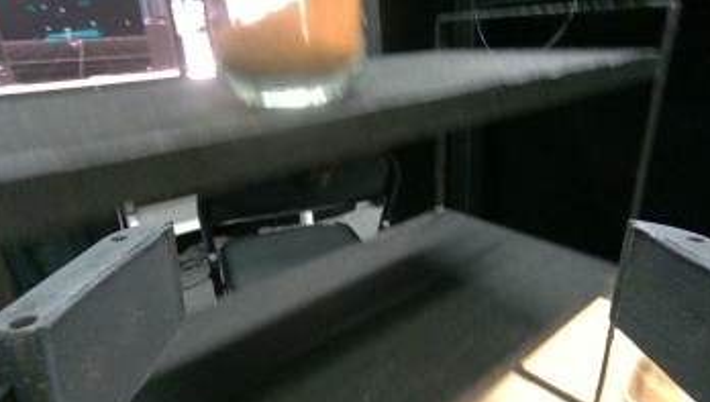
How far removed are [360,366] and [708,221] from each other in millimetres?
1047

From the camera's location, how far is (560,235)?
139.3 centimetres

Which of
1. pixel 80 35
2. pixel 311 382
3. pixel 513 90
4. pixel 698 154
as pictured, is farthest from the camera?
pixel 80 35

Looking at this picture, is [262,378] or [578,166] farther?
[578,166]

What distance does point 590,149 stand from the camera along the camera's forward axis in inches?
49.62

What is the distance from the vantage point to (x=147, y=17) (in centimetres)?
155.4

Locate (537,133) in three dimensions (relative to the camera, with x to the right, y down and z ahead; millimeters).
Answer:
(569, -209, 1387)

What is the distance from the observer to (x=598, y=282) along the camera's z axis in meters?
0.536

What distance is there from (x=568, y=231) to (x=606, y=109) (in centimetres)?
37.9

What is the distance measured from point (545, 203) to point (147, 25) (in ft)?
4.862

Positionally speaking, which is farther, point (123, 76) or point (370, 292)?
point (123, 76)

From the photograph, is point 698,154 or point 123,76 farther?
point 123,76

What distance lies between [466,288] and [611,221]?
36.29 inches

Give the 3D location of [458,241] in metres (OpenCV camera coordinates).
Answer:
(0.155, 0.062, 0.670)

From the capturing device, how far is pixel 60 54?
1409 millimetres

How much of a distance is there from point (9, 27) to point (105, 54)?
25.9 cm

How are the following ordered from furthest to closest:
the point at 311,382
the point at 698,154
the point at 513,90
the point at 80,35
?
the point at 80,35 → the point at 698,154 → the point at 311,382 → the point at 513,90

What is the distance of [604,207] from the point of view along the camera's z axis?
4.113 feet

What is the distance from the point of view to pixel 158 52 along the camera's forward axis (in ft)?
5.240

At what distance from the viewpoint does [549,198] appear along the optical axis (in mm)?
1394

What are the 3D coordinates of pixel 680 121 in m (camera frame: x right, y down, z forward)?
(0.771, -0.188, 1.053)

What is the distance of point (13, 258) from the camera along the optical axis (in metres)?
1.602

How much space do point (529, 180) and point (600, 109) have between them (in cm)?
31.3
